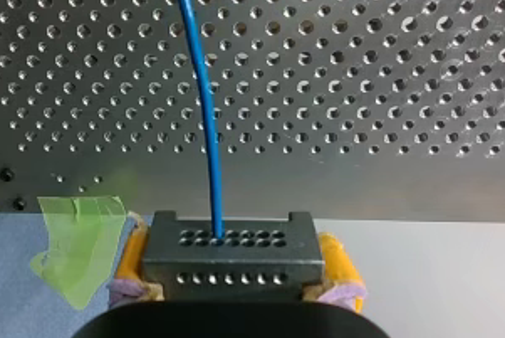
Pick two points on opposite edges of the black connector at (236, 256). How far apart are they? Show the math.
Actual size ≈ 4.0 cm
Edges: (143, 255), (321, 257)
Apparent size = √((321 - 143)² + (257 - 255)²) = 178 px
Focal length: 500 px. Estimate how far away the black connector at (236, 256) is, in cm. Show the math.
Distance = focal length · actual size / apparent size = 500 · 4.0 / 178 = 11.2 cm
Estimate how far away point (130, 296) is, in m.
0.112
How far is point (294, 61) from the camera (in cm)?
32.2
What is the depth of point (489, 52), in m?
0.307
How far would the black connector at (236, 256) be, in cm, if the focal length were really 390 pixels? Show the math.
Distance = focal length · actual size / apparent size = 390 · 4.0 / 178 = 8.8 cm
